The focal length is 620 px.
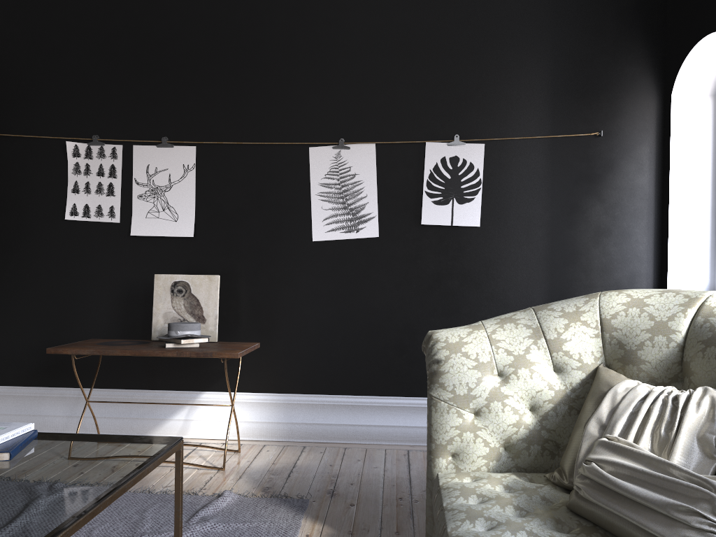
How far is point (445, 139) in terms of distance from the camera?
4.29 meters

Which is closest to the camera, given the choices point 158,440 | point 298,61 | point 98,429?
point 158,440

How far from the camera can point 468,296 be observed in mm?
4286

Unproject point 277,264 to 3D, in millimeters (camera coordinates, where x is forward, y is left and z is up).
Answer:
(4364, 568, 114)

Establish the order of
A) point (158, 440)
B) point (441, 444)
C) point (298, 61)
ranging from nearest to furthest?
point (158, 440) < point (441, 444) < point (298, 61)

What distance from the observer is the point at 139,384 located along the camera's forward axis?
443cm

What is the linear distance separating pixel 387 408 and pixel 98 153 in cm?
274

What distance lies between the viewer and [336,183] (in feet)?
14.2

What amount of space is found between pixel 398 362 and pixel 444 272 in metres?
0.70

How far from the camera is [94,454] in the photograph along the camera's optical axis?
2050mm

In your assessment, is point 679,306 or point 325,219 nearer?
point 679,306

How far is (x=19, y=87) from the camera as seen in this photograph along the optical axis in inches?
176

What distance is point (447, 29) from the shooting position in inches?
168

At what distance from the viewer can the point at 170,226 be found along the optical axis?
4390 millimetres

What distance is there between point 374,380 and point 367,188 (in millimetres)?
1337

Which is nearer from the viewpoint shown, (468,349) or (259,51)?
(468,349)

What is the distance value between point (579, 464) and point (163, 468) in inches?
100

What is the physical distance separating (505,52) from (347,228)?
1.62m

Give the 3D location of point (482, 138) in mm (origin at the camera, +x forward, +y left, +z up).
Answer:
(4270, -860, 984)

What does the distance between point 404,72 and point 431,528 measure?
3.05m

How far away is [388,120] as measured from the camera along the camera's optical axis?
4.31 metres

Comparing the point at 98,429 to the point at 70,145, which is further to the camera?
the point at 70,145

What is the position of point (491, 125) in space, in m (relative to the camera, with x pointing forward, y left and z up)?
(4.26, -0.92, 1.07)
